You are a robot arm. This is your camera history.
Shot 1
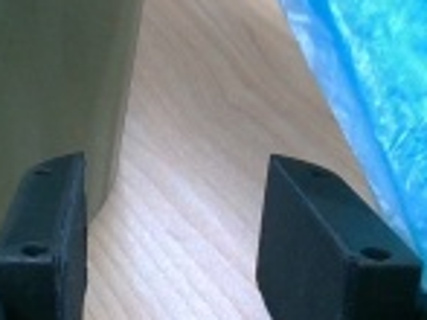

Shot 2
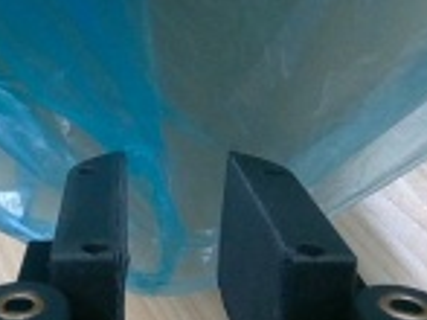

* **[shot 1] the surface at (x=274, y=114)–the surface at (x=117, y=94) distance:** 12 cm
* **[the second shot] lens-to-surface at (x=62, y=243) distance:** 8 cm
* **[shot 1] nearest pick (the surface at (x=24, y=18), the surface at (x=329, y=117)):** The surface at (x=24, y=18)
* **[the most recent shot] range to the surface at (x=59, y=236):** 8 cm
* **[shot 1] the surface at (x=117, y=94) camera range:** 21 cm
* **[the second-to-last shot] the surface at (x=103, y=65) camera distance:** 19 cm
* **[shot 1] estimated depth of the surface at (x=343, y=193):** 9 cm
